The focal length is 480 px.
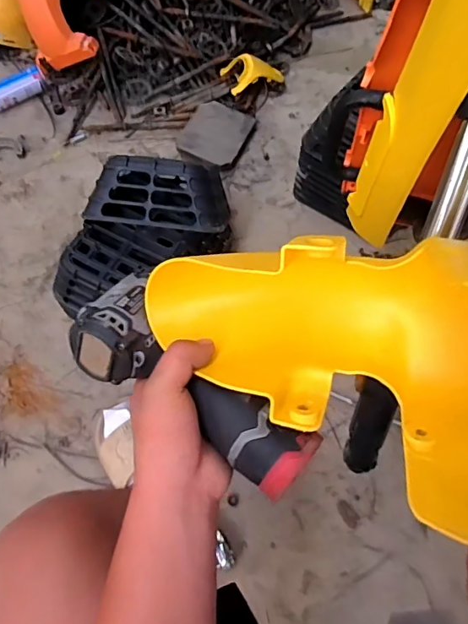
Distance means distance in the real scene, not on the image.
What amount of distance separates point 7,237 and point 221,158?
56.0 centimetres

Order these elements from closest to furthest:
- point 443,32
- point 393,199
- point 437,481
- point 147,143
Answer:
point 437,481, point 443,32, point 393,199, point 147,143

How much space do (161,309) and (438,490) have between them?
21.7 centimetres

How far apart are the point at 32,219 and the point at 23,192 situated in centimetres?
8.9

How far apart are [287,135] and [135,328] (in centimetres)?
110.1

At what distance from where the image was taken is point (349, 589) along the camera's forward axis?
86.3 cm

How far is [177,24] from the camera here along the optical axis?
1.359 m

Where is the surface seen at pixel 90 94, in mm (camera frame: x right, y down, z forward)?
(-412, -628, 1330)

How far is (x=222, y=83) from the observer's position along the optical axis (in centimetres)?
132.8

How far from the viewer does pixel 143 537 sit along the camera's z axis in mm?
328

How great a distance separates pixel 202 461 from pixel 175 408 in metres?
0.042

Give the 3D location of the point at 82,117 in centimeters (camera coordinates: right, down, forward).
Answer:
(-42.6, -54.6, 130.5)

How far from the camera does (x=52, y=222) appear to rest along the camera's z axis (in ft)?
3.799

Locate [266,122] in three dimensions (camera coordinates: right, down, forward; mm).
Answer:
(94, -546, 1335)

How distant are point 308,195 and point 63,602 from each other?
977mm

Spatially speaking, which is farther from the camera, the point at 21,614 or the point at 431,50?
the point at 21,614

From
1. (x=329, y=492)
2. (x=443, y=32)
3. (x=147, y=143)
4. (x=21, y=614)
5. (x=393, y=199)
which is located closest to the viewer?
(x=443, y=32)

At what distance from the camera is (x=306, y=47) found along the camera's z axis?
1.467 metres

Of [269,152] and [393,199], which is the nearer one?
[393,199]

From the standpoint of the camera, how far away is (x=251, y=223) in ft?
3.822

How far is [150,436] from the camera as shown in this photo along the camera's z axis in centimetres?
33.5

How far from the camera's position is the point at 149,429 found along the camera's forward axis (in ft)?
1.099

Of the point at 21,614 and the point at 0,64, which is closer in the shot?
the point at 21,614
